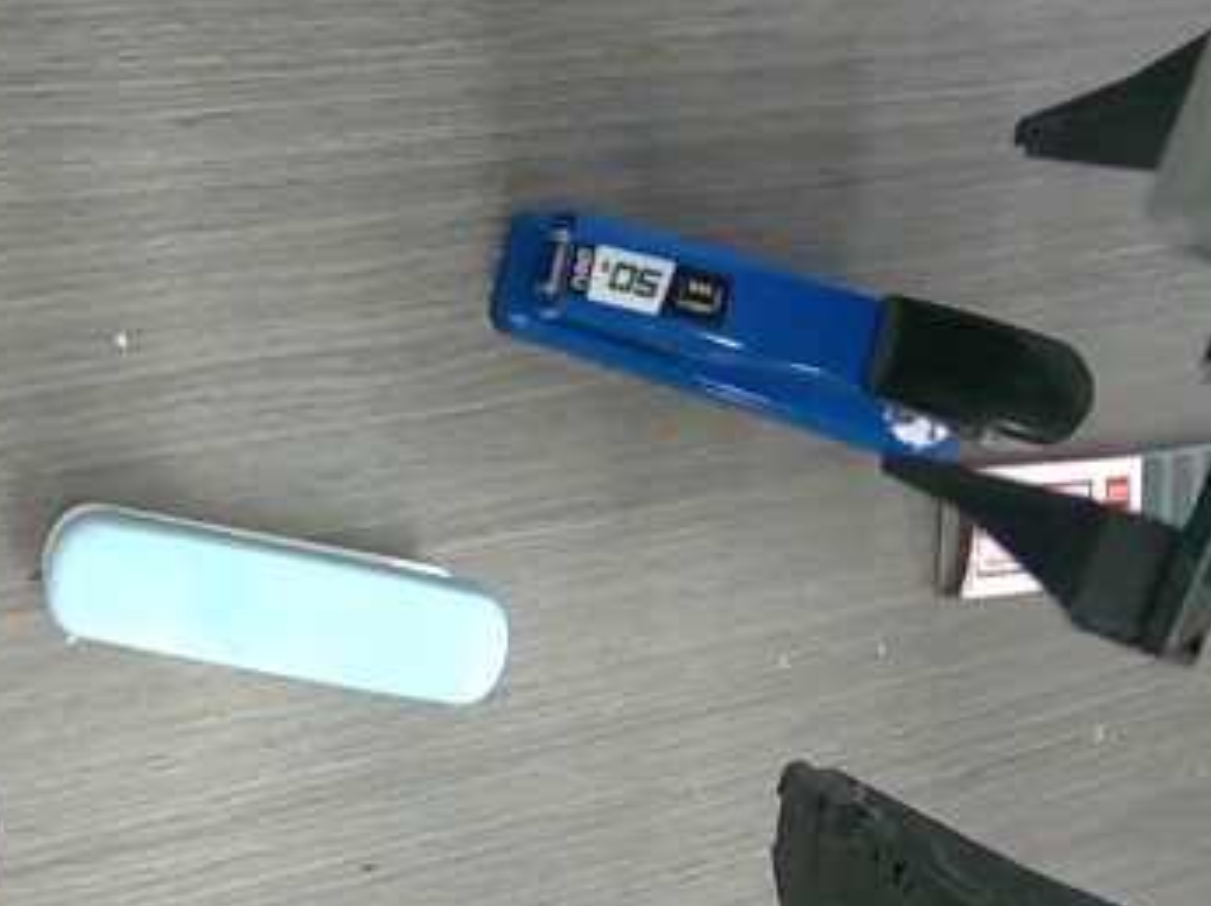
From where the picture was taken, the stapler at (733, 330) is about 332 mm away.
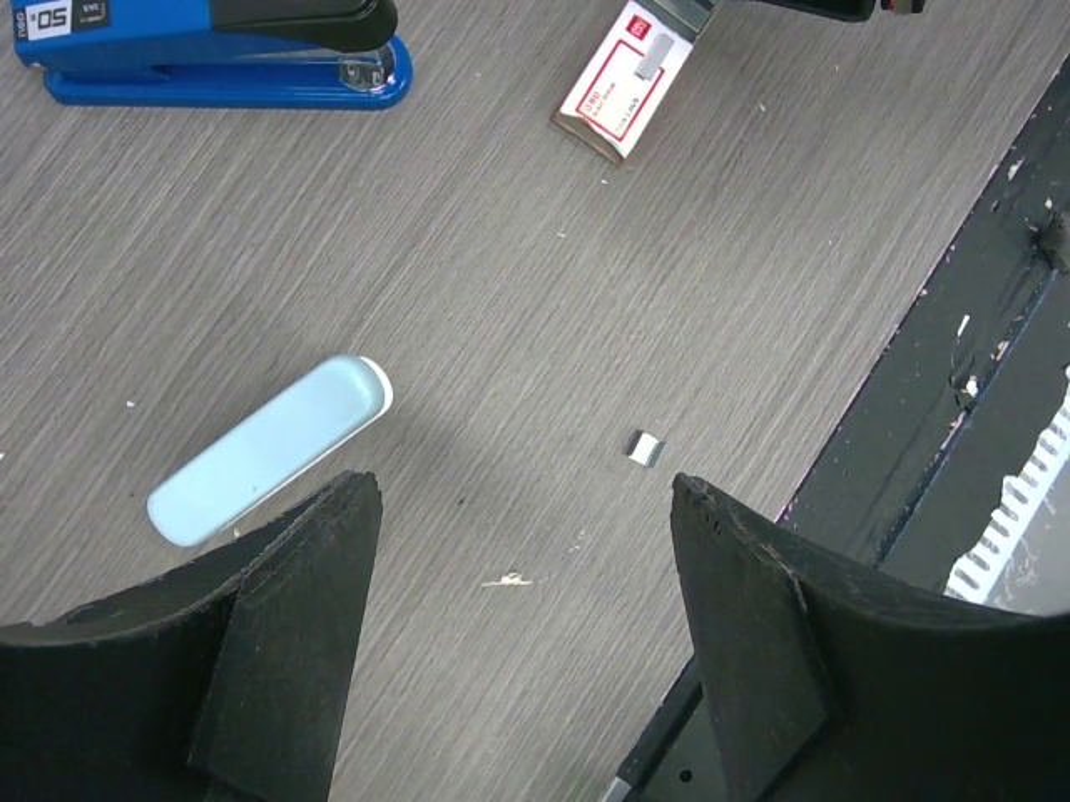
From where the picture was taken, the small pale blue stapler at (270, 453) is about 249 mm away.
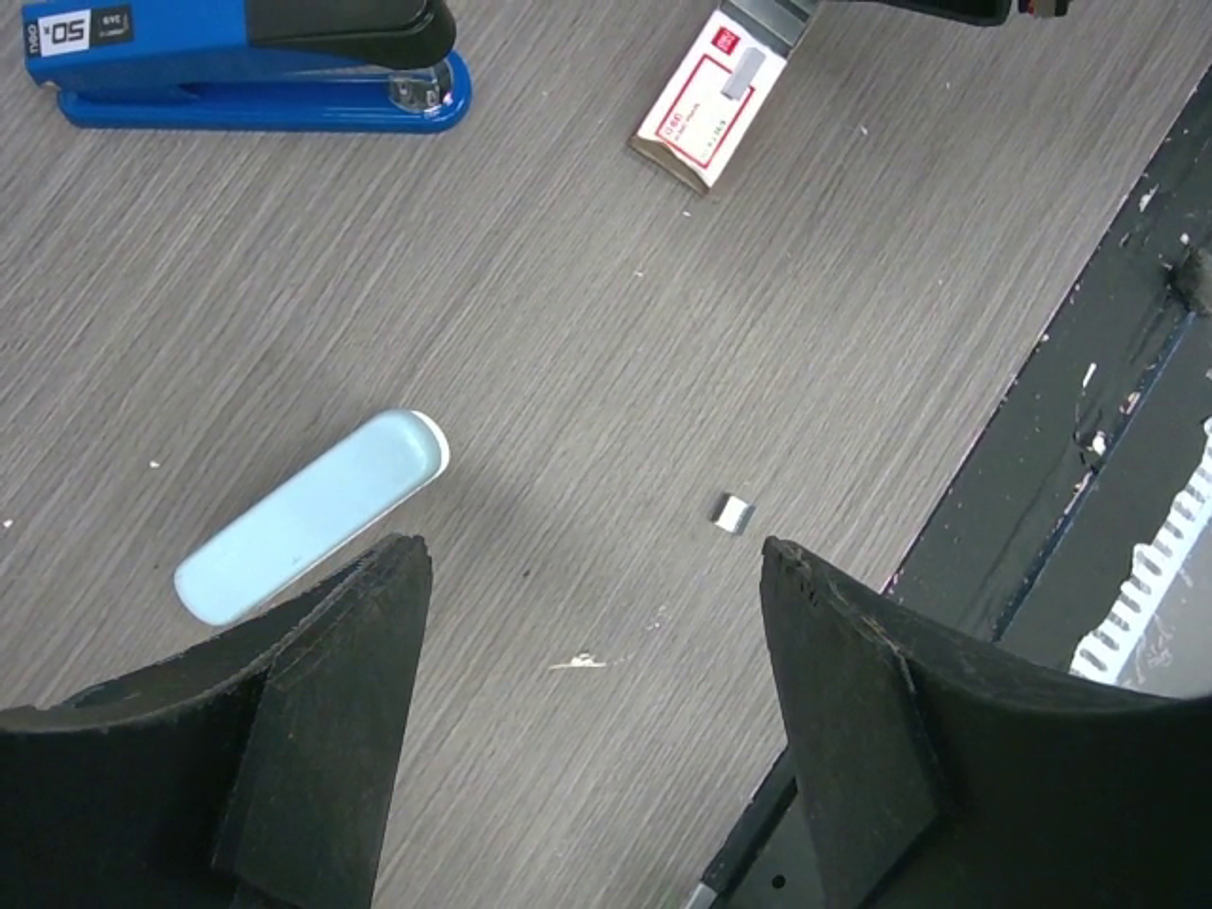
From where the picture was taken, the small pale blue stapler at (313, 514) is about 251 mm away.
